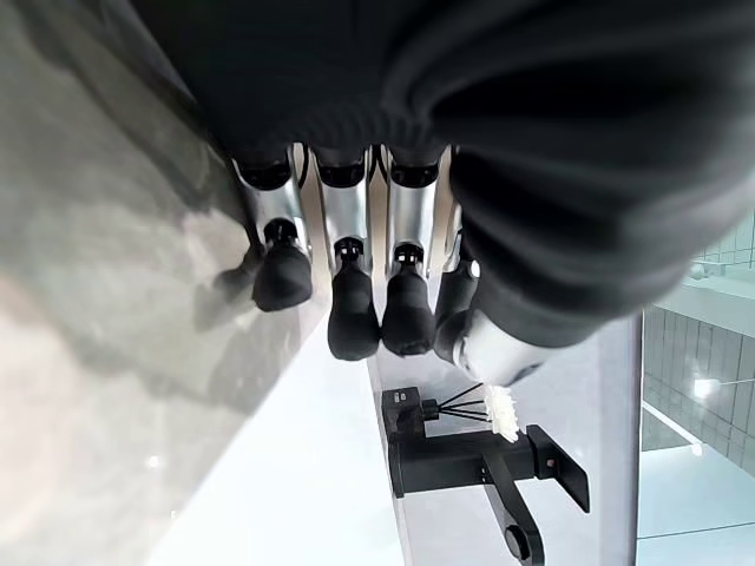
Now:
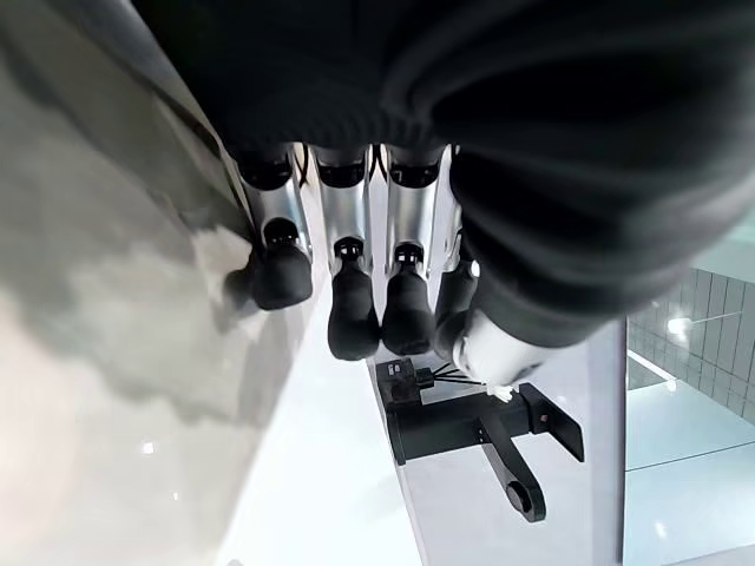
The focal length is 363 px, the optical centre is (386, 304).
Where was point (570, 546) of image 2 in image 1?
out of view
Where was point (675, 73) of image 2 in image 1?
on the gripper
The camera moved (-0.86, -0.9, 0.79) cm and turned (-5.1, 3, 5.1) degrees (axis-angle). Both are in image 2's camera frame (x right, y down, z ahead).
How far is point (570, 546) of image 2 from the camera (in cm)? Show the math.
In image 1: out of view, so can't triangulate
Depth by eye ~ 59.6 cm
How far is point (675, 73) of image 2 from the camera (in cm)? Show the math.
In image 1: it moves with the camera, so can't triangulate
Depth by eye ~ 3.9 cm
